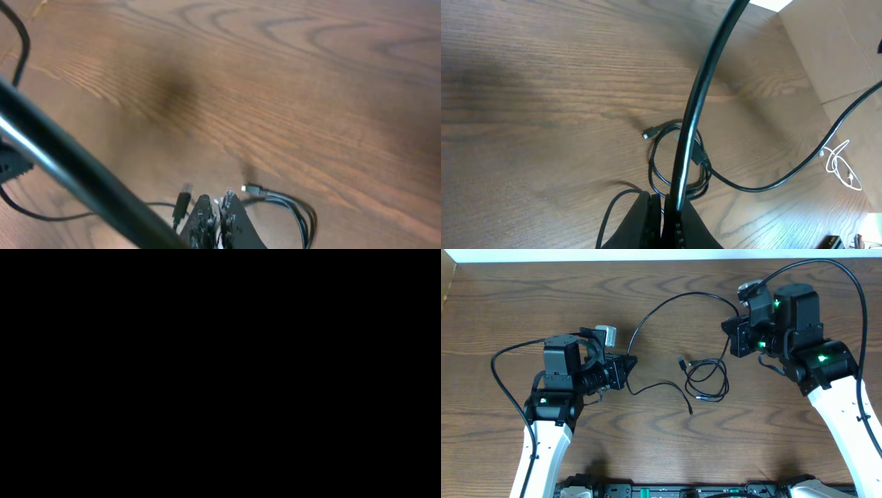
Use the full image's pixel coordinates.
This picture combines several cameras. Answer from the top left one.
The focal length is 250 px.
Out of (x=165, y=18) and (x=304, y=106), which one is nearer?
(x=304, y=106)

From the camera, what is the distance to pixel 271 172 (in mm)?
369

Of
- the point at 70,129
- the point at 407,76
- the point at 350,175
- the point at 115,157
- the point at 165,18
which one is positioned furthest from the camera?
the point at 165,18

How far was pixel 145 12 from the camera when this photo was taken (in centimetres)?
58.9

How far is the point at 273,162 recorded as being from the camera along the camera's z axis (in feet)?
1.225

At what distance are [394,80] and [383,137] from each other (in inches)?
3.55

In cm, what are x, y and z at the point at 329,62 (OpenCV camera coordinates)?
(17.4, -9.9, 40.5)

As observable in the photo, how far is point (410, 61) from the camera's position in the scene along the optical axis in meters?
0.369

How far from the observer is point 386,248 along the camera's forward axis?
298 mm

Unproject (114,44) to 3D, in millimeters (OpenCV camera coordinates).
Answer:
(-251, -190, 583)

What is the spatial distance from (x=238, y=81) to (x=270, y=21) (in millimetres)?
135

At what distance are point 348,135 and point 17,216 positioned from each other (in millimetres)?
627

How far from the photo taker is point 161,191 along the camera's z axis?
0.410m

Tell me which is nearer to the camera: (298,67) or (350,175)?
(350,175)

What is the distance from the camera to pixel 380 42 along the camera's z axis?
39.3 centimetres

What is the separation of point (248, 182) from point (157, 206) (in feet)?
0.512

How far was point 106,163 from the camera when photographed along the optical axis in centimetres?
46.4
